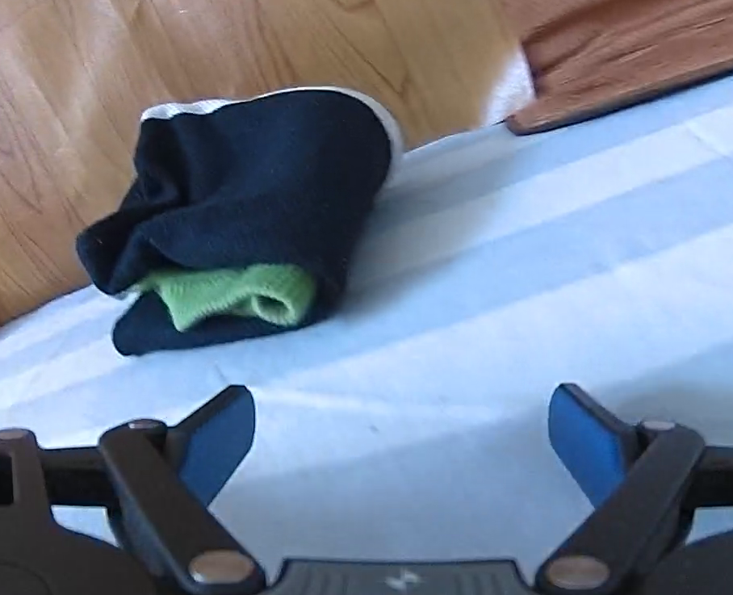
point x=58, y=207 depth from viewpoint (mm)	550
closest between point x=105, y=96 and point x=728, y=230	point x=728, y=230
lens-to-point x=48, y=401 distance (mm)	364
viewer distance to point x=287, y=263 (mm)	269
depth to point x=48, y=186 (mm)	539
point x=58, y=207 distance from point x=606, y=367 (mm)	552
point x=606, y=367 depth from viewpoint (mm)	176
distance from point x=48, y=186 to point x=287, y=263 (mm)	406
